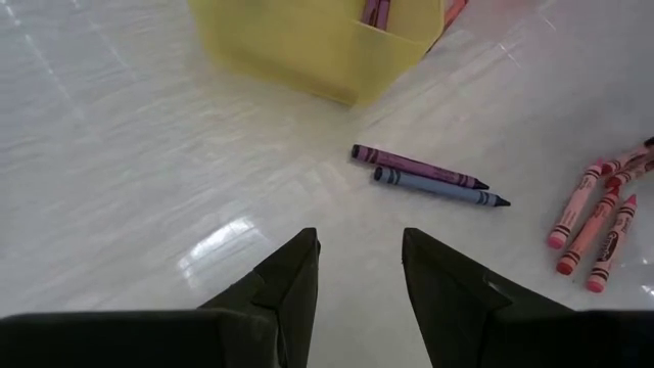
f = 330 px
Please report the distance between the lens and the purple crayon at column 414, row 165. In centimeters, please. 20.0 centimeters.
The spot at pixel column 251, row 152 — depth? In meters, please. 0.183 meters.
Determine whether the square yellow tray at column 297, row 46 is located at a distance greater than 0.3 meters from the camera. No.
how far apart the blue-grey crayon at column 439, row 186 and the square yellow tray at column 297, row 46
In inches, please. 4.5 inches.
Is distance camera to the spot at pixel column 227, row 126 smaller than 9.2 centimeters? No.
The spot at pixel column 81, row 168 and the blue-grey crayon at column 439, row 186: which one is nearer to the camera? The spot at pixel column 81, row 168.
